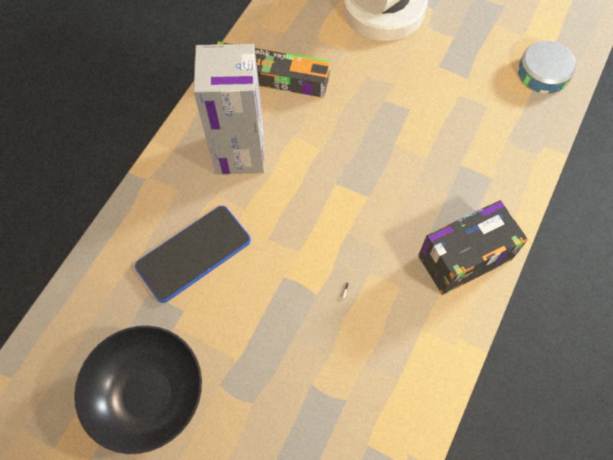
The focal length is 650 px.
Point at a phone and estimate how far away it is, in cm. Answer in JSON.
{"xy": [192, 254], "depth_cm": 91.6}
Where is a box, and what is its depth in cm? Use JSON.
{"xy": [471, 247], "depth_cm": 84.7}
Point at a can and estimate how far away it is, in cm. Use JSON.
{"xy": [546, 67], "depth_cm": 101.7}
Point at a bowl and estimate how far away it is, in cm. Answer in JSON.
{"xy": [138, 389], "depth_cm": 84.3}
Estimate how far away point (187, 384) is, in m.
0.836
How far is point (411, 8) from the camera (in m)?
1.067
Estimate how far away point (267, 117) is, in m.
1.021
